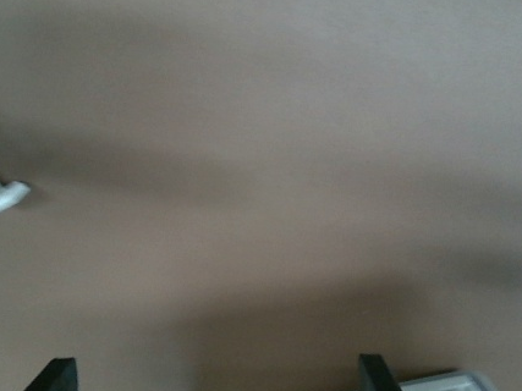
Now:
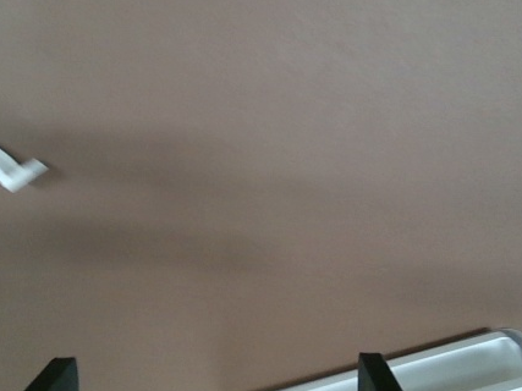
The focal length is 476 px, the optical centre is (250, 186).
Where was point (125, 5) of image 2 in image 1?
[128, 23]
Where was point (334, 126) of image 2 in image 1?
[339, 173]
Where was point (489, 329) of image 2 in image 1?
[457, 370]
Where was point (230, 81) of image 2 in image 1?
[236, 117]
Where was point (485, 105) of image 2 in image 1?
[494, 166]
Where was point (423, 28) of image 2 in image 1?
[446, 83]
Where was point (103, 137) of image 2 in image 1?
[92, 163]
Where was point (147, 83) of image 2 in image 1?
[145, 111]
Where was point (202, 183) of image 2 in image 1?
[195, 219]
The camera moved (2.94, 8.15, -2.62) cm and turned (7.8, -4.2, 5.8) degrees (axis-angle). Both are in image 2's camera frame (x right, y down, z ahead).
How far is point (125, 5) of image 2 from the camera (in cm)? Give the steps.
Same point in image 1: (128, 23)
Lens distortion: small
With the camera's turn undone = (128, 23) rotated by (-7.8, 4.2, -5.8) degrees = (156, 105)
Parallax in y = 105 - 5 = 100 px
Pixels from centre = 105 - 186 = -81 px
Depth = (focal length · move down - pixels from centre · move ahead) / parallax = (476 · 8.15 - (-81) · (-2.62)) / 100 = (3879.4 - 212.22) / 100 = 3667.18 / 100 = 36.7 cm
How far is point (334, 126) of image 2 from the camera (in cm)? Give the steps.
Same point in image 1: (339, 173)
Lens distortion: small
With the camera's turn undone = (339, 173) rotated by (-7.8, 4.2, -5.8) degrees = (378, 227)
Parallax in y = 227 - 126 = 101 px
Pixels from centre = 227 - 186 = 41 px
Depth = (focal length · move down - pixels from centre · move ahead) / parallax = (476 · 8.15 - 41 · (-2.62)) / 101 = (3879.4 - (-107.42)) / 101 = 3986.82 / 101 = 39.5 cm
